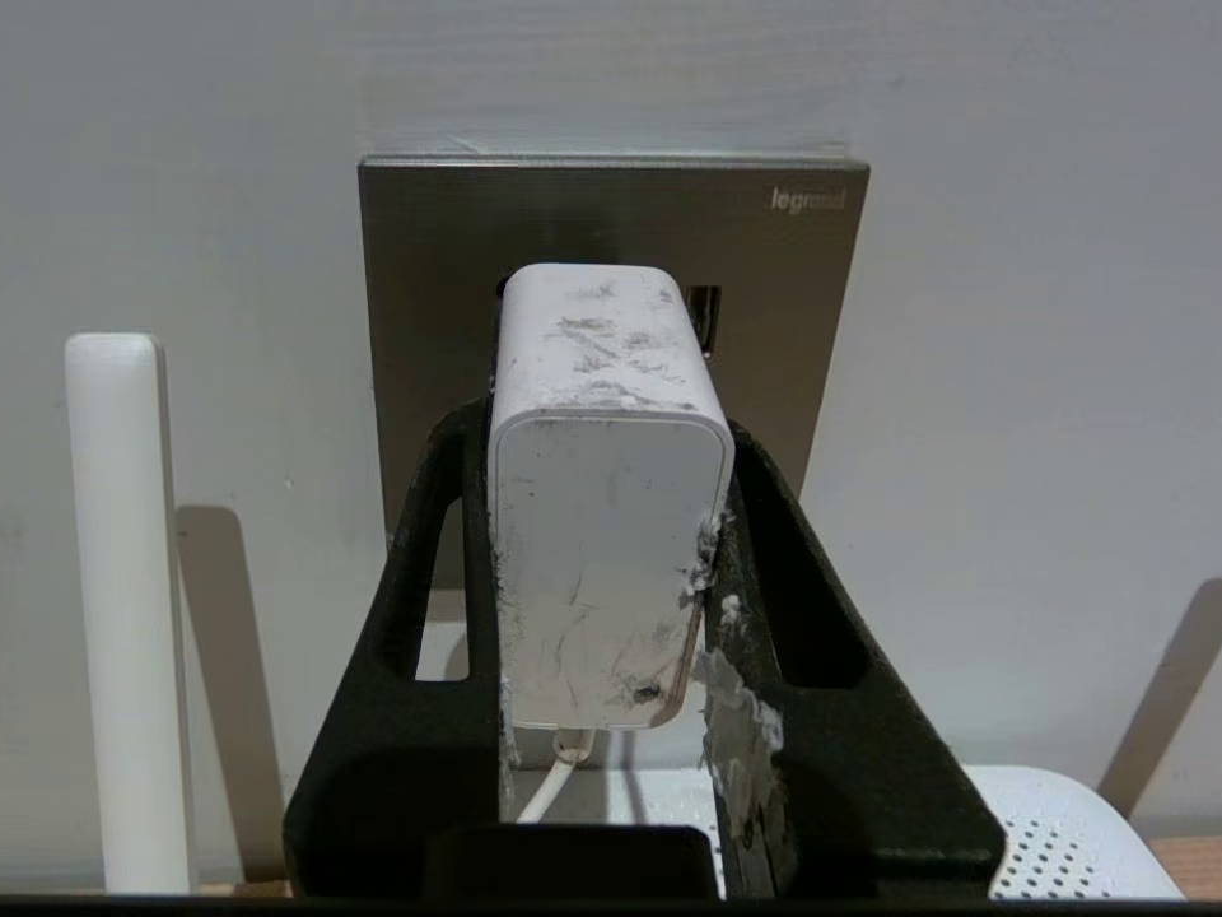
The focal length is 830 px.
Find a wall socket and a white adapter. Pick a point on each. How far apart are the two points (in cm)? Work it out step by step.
Wall socket: pixel (741, 224), depth ≈ 13.8 cm
White adapter: pixel (611, 441), depth ≈ 9.8 cm
Offset in the image plane ≈ 4.6 cm
Depth offset = 13.8 − 9.8 = 4.0 cm
Straight-line distance = √(offset in the image plane² + depth offset²) = √(4.6² + 4.0²) = 6.1 cm
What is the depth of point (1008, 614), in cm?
19.7
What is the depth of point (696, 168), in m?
0.133
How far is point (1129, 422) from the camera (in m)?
0.172
